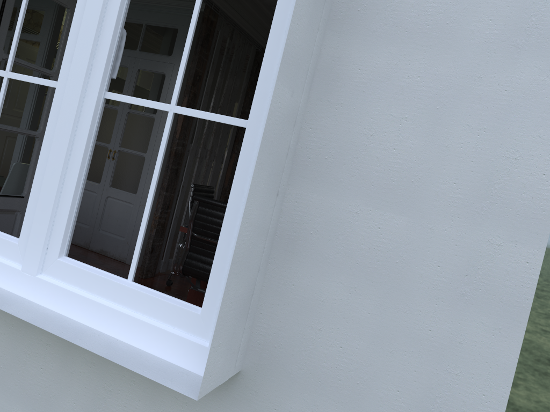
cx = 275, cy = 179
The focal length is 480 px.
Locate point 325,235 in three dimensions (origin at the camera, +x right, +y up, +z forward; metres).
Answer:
(0.15, -0.16, 1.37)

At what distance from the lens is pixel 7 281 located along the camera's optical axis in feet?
5.28

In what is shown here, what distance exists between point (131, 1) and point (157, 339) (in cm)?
478

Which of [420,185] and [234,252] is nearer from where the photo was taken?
[234,252]

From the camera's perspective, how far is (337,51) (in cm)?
141

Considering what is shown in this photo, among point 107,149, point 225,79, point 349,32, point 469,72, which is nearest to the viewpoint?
point 469,72

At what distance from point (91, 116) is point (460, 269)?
122 cm

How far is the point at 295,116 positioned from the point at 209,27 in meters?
3.63

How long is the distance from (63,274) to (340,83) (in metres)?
1.07

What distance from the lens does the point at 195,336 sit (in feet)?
4.46

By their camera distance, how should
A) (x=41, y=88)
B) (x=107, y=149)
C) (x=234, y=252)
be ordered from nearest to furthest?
(x=234, y=252)
(x=41, y=88)
(x=107, y=149)

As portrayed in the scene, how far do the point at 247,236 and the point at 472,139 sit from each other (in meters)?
0.65

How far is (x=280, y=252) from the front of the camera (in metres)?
1.42

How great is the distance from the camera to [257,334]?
4.67 feet

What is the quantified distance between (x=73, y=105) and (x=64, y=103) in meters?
0.04

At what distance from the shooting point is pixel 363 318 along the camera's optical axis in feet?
4.32

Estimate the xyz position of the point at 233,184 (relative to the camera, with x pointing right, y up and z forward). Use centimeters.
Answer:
(-12, -2, 136)

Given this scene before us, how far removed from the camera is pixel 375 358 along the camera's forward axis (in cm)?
130

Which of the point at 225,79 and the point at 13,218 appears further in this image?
the point at 225,79

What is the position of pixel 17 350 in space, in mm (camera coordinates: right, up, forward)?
(-945, -629, 1745)

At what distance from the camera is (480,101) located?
4.12 feet

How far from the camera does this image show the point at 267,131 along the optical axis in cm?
121

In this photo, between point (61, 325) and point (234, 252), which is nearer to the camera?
point (234, 252)
